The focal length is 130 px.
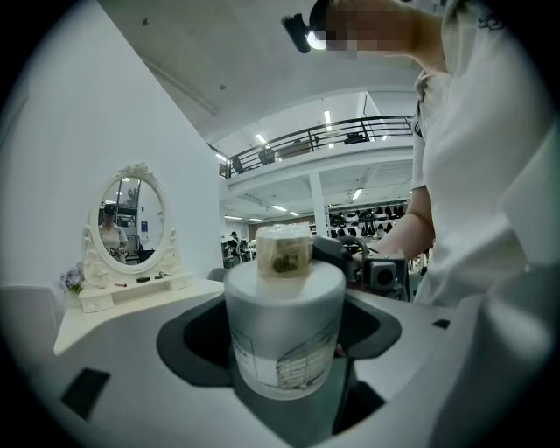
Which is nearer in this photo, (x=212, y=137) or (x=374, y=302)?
(x=374, y=302)

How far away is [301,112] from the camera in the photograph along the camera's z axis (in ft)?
11.868

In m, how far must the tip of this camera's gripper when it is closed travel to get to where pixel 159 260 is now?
1.014

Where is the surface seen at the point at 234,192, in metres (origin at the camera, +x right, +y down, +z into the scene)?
(-1.426, -0.990, 3.878)

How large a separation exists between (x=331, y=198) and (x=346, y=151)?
1809mm

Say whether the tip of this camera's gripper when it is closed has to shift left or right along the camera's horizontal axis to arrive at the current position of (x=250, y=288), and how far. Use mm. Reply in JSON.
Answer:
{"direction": "left", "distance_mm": 25}

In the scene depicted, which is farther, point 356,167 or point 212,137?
point 212,137

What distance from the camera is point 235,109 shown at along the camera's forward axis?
327.4cm

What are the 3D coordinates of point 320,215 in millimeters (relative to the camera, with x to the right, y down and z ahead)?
(823, -190, 2621)

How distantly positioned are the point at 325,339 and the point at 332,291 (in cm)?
3.4

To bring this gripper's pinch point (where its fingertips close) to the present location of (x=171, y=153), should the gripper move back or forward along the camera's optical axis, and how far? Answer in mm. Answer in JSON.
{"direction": "forward", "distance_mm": 695}

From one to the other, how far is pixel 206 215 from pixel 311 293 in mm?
1331

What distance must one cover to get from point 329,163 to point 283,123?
2.575 m

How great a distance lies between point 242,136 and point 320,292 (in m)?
5.425

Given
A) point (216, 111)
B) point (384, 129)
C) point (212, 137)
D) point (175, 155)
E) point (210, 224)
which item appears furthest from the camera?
point (212, 137)

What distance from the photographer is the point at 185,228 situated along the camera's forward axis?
0.933 metres

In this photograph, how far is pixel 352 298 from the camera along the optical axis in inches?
2.95

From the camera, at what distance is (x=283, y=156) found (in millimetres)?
3446

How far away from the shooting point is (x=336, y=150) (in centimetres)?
264.8

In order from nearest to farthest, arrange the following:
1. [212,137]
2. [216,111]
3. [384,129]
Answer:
[384,129], [216,111], [212,137]

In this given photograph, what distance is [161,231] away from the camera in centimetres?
75.9

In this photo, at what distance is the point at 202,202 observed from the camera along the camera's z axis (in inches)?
44.56

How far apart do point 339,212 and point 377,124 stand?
267.3 centimetres

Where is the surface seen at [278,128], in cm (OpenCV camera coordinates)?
(-5.8, -339.5, 400.7)

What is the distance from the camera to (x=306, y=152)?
3189 millimetres

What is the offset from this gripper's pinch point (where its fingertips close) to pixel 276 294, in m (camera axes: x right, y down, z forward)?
(-0.010, -0.016, -0.044)

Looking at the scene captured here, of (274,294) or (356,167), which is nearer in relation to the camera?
(274,294)
